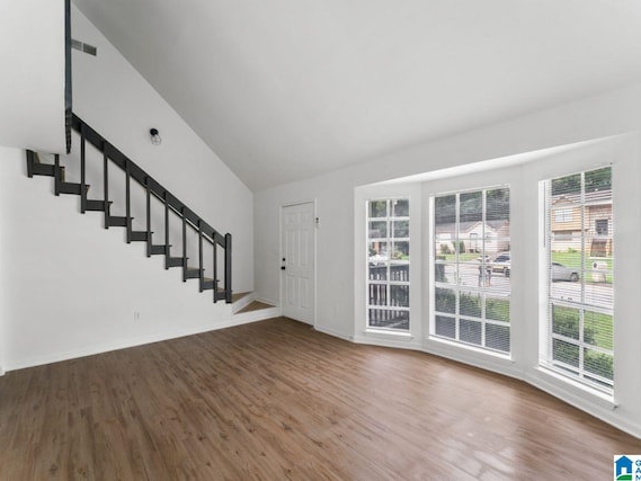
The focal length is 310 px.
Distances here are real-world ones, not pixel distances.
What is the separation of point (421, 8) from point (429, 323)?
319 cm

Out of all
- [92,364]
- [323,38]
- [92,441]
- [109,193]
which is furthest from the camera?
[109,193]

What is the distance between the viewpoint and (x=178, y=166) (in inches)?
219

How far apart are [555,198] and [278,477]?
10.4 ft

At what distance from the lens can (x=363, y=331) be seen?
4.20 metres

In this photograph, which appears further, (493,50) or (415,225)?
(415,225)

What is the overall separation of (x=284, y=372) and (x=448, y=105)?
3.09 m

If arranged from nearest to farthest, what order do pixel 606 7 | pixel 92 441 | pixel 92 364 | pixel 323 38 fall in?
pixel 606 7, pixel 92 441, pixel 323 38, pixel 92 364

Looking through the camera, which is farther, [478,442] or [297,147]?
[297,147]

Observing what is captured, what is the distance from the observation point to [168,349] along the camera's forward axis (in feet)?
13.1

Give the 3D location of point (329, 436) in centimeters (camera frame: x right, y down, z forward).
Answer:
(6, 139, 217)

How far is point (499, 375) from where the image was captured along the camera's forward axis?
3156 millimetres

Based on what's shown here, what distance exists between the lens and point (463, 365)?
3.41 metres

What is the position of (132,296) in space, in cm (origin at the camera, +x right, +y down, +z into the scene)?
(-255, 76, 416)

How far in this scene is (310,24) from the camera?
270cm

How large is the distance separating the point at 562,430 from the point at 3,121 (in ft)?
17.0

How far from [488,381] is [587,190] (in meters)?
1.95

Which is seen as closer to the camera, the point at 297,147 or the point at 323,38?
the point at 323,38

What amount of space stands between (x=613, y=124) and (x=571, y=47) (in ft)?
2.16

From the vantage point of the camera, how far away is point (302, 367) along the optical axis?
3.38 meters

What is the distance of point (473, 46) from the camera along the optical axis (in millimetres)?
2269

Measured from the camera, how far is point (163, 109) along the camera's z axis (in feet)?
17.7

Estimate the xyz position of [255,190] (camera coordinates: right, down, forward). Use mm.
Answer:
(-1353, -1019, 6346)
